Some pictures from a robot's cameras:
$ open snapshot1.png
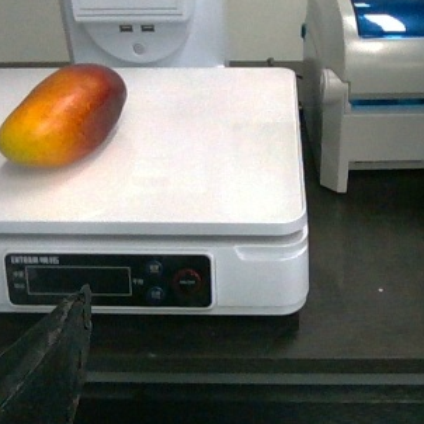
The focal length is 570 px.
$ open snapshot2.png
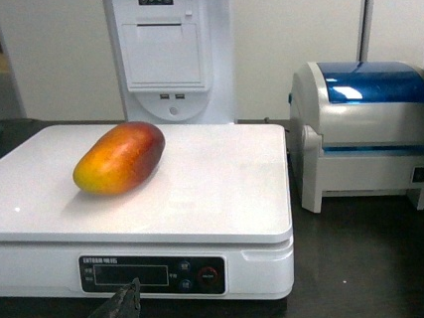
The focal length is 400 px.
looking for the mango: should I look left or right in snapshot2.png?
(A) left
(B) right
(A)

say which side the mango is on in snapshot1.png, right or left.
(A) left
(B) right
(A)

